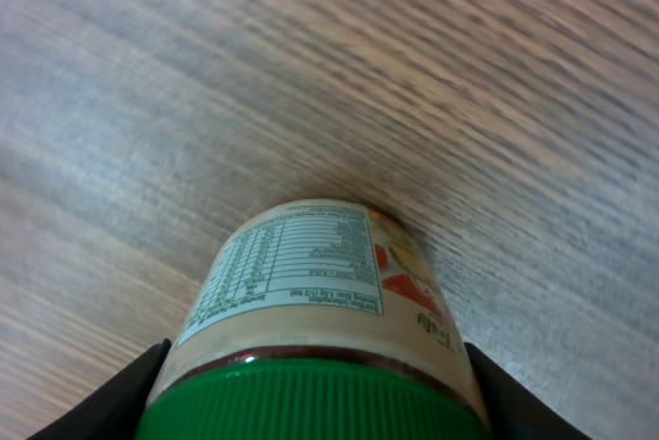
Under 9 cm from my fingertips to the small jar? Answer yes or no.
yes

